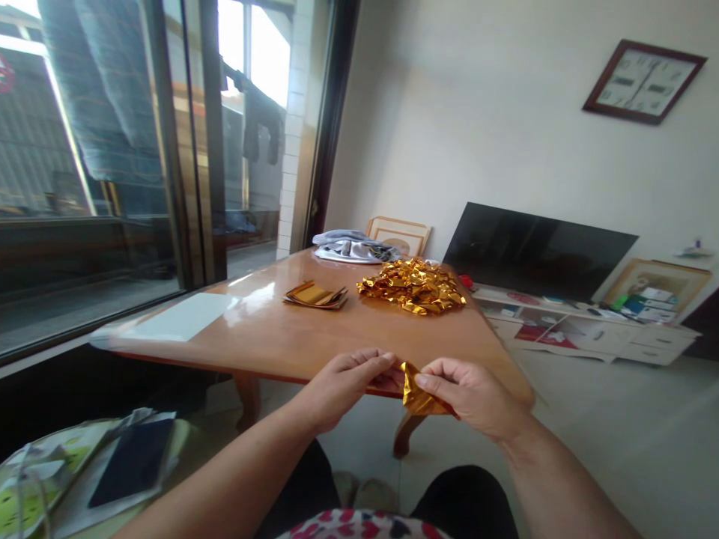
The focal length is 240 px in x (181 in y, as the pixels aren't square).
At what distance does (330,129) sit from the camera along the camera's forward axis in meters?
1.47

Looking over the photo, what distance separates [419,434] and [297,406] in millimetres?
1640

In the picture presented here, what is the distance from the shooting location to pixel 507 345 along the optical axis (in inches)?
60.89

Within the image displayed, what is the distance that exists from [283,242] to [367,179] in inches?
35.03

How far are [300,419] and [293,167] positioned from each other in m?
1.78

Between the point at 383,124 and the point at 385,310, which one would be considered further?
the point at 383,124

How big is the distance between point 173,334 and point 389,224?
1655 mm

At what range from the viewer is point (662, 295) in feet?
5.18

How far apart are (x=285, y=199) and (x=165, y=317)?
1429 millimetres

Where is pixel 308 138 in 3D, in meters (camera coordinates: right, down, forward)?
(-0.275, -1.002, 1.490)

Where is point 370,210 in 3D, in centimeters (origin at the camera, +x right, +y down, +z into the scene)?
(10.6, -63.4, 196.7)

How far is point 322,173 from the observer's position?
1591 mm

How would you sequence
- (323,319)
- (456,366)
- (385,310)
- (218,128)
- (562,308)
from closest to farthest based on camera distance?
1. (456,366)
2. (323,319)
3. (385,310)
4. (218,128)
5. (562,308)

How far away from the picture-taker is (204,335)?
20.37 inches

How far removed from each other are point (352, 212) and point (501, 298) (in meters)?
1.45

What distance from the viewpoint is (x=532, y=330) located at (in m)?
1.68

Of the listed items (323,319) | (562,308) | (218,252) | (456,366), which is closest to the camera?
(456,366)

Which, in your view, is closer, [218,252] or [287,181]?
[218,252]

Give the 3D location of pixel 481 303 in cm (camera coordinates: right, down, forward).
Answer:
(95.0, 35.1, 170.3)

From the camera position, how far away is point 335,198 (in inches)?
75.72

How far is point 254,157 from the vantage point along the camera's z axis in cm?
249.9

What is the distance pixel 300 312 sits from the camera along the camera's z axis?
24.83 inches
